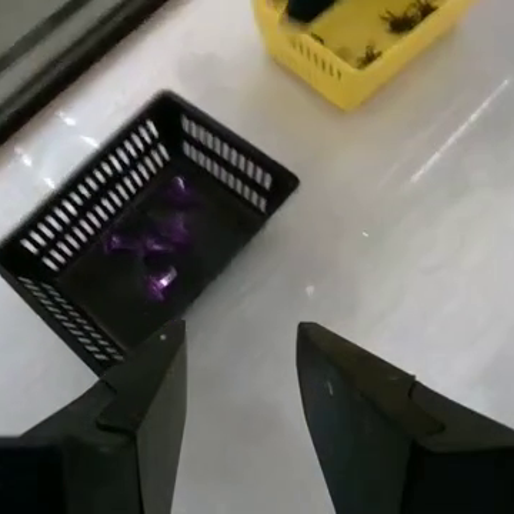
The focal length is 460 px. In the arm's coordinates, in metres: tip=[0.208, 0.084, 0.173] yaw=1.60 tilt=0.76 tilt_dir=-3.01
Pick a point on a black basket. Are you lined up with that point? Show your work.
Black basket: pixel (90, 286)
Spot straight below the gripper: (250, 412)
Error right in the picture: about -0.103 m
Error up in the picture: about 0.081 m
Picture right, in the arm's axes = (cos(yaw), sin(yaw)) = (cos(1.60), sin(1.60)) = (-0.029, 1.000)
Picture up, in the arm's axes = (-sin(yaw), cos(yaw)) = (-1.000, -0.029)
Move = error right * picture right + error up * picture up = -0.103 * (-0.029, 1.000) + 0.081 * (-1.000, -0.029) = (-0.078, -0.105) m
New position = tip + move = (0.208, 0.084) + (-0.078, -0.105) = (0.130, -0.021) m
Length of the move = sqrt((-0.078)^2 + (-0.105)^2) = 0.131 m
Lined up (within 0.02 m)? 0.131 >= 0.02, so no
